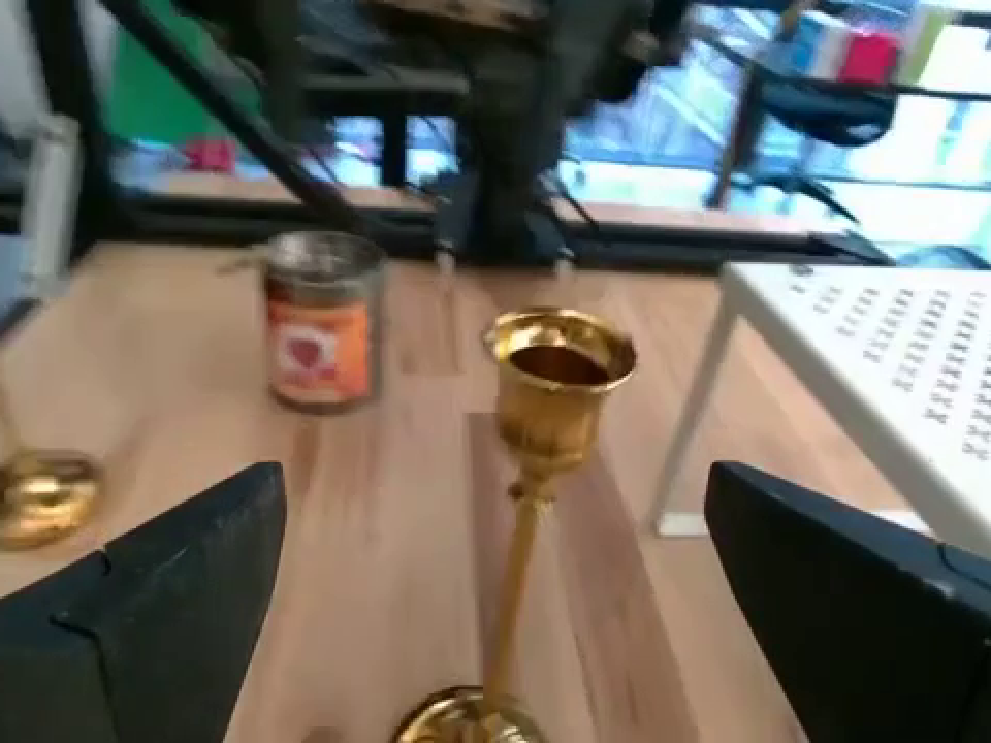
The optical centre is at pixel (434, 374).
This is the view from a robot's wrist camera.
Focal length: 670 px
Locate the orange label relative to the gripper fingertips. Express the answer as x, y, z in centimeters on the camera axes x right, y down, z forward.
-8.6, -4.1, 27.8
